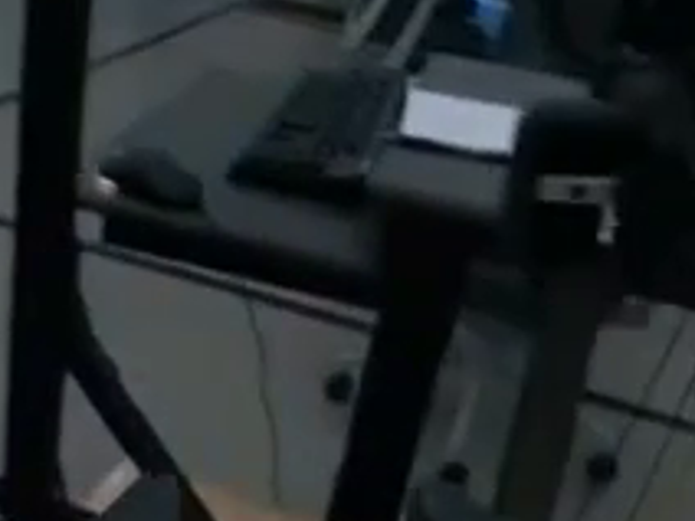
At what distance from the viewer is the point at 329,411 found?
2.646 meters

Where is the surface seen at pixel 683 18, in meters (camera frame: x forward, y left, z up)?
(0.454, -0.130, 0.095)

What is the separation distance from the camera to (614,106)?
0.415 meters

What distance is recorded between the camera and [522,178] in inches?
16.38

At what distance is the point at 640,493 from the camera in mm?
2617

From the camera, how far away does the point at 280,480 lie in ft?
7.675

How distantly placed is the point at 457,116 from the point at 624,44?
2.483ft

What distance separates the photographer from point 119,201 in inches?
42.38

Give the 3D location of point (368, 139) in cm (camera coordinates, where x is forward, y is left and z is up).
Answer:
(130.3, -1.9, 14.2)

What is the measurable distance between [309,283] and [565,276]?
2.181 ft

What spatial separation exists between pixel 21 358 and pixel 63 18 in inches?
9.91

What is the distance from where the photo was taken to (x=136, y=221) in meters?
1.078

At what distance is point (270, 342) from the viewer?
2.912m

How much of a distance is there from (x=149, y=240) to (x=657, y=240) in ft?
2.462

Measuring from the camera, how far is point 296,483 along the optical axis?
2.338m

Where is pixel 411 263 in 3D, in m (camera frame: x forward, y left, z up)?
(1.054, -0.057, -0.005)
